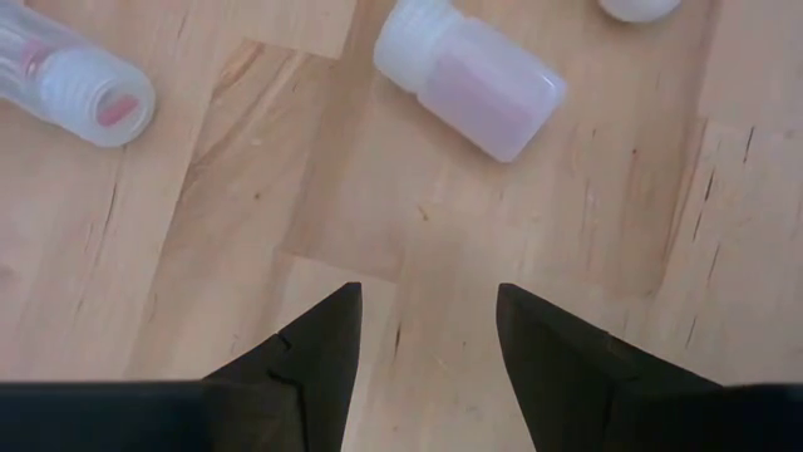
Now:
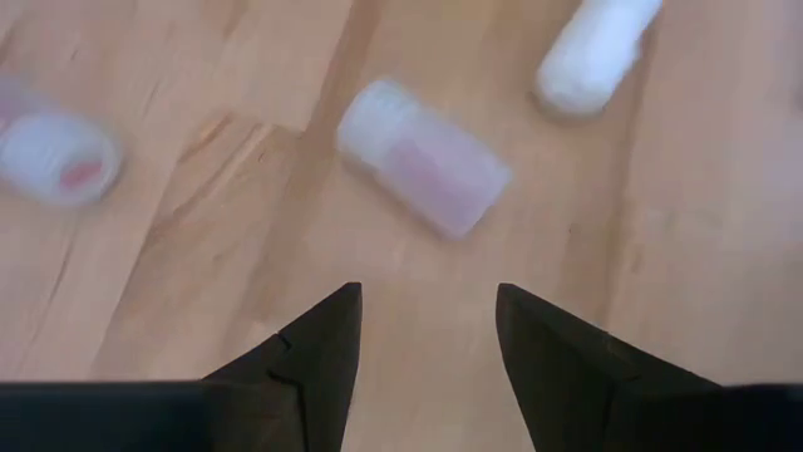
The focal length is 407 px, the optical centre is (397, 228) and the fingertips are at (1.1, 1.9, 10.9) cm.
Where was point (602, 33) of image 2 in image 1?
out of view
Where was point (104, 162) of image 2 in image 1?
[140, 100]
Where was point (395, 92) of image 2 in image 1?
[435, 3]
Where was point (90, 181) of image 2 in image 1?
[128, 121]
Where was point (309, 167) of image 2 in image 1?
[344, 97]
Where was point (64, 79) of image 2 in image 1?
[95, 19]
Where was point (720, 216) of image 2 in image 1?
out of view
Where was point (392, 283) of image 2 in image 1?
[433, 219]
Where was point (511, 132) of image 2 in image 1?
[566, 39]
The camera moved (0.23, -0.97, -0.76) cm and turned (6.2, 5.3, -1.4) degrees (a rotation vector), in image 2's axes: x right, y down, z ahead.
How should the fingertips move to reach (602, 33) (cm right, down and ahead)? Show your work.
Match in image 1: out of view, so can't triangulate
Estimated depth ≈ 16.2 cm
Right of the camera ≈ 8.3 cm
Down from the camera ≈ -7.9 cm
From the fingertips = (right, down, depth) - fingertips = (8.3, -7.9, 16.2) - (1.1, 1.9, 10.9) = (7.2, -9.8, 5.3) cm
Would the fingertips close on that exact spot? no
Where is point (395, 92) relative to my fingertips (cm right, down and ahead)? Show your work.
Match in image 1: (435, 3)
Lens distortion: small
With the camera's turn undone = (435, 3) rotated by (-6.2, -5.3, 1.4) degrees = (401, 59)
Disparity in y = 59 - 92 = -33 px
Pixels from centre = 59 - 228 = -169 px
Depth = (focal length · move down - pixels from centre · move ahead) / disparity = (407 · (-0.97) - (-169) · (-0.76)) / (-33) = (-394.79 - 128.44) / (-33) = -523.23 / (-33) = 15.9 cm
Right of the camera = (x - centre x) · depth / focal length = (395 - 397) · 15.9 / 407 = -0.1 cm
Down from the camera = (y - centre y) · depth / focal length = (92 - 228) · 15.9 / 407 = -5.3 cm
From the fingertips = (right, down, depth) - fingertips = (-0.1, -5.3, 15.9) - (1.1, 1.9, 10.9) = (-1.2, -7.2, 5.0) cm
Would the fingertips close on that exact spot? no
